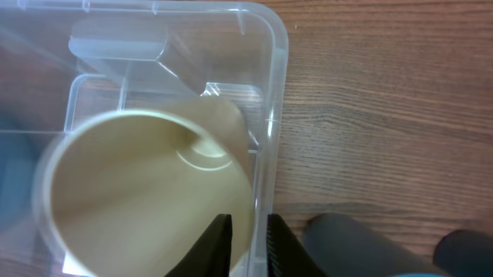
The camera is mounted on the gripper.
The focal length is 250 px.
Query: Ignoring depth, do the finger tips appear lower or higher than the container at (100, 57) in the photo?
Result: lower
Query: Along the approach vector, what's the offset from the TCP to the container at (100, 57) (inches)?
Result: 6.1
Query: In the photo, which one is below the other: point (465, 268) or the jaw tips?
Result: point (465, 268)
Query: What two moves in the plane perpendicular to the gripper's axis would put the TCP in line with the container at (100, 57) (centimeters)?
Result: left by 12.7, up by 4.5
